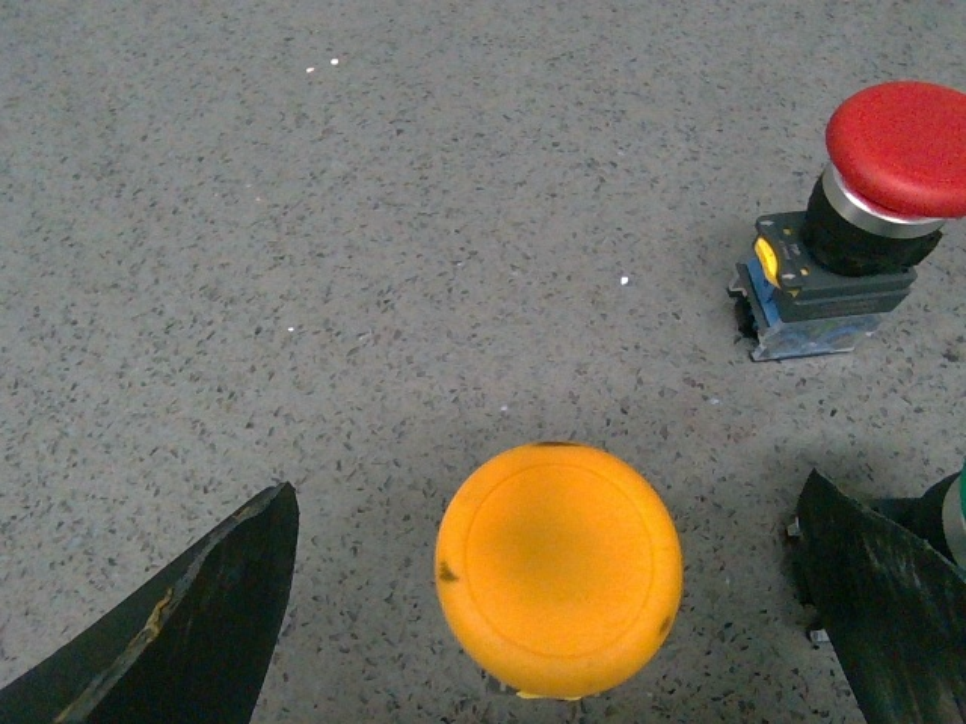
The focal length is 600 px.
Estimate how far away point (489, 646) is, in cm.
8.4
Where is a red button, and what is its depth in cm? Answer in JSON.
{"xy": [903, 148], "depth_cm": 12.9}
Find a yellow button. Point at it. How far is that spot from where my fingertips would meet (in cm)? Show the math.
Where the fingertips would meet: pixel (543, 480), depth ≈ 10.2 cm
Yellow button: pixel (557, 569), depth ≈ 8.8 cm
Forward = object depth - fingertip depth = 8.8 - 10.2 = -1.4 cm
Right of the fingertips ≈ 0.1 cm
Down from the fingertips ≈ 1.1 cm
Straight-line distance = √(forward² + right² + down²) = √((-1.4)² + 0.1² + 1.1²) = 1.8 cm
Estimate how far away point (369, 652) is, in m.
0.151
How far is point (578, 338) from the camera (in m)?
0.194
